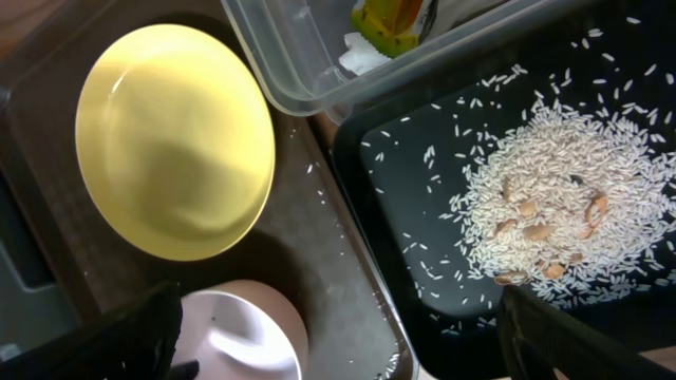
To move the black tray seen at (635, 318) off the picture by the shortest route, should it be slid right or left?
Right
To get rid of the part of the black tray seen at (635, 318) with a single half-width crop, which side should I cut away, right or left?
Right
